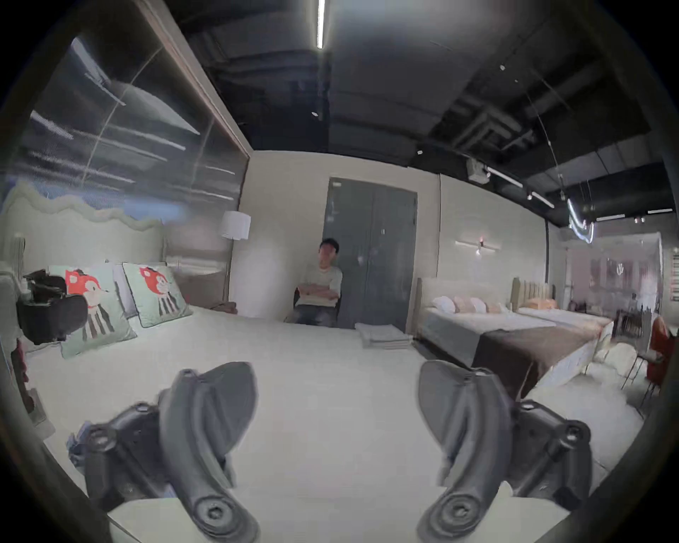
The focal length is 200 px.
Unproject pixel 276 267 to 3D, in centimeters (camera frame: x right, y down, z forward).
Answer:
(-90.2, -7.9, 279.7)

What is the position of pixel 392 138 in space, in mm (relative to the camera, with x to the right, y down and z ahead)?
(715, -1830, 2293)

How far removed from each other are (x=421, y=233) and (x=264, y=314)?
272.7cm

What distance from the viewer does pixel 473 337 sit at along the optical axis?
5.092ft

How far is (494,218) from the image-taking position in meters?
3.10

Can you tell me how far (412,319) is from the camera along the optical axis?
298.7 centimetres

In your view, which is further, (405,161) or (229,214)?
(405,161)

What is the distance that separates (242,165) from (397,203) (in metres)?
2.53

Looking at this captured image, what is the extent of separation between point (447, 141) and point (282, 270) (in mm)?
3670

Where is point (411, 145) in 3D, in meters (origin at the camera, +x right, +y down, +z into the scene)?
(1.016, -1.800, 2.377)

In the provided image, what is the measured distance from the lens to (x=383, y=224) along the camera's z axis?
2960 mm

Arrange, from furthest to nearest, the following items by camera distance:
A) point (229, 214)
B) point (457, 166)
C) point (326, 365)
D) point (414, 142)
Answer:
point (457, 166)
point (414, 142)
point (229, 214)
point (326, 365)

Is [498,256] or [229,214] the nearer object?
[229,214]

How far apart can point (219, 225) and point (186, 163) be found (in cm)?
102.8

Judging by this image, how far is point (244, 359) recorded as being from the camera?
0.71 meters

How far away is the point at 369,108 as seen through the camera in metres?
1.77

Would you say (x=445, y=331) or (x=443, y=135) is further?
(x=443, y=135)

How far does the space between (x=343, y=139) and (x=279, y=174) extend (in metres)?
1.11

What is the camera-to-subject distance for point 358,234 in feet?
9.61

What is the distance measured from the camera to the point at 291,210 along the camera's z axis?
2.83m

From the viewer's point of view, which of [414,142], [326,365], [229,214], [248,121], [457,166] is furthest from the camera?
[457,166]

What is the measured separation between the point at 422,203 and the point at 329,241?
1.96m

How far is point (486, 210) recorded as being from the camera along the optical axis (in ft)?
10.13
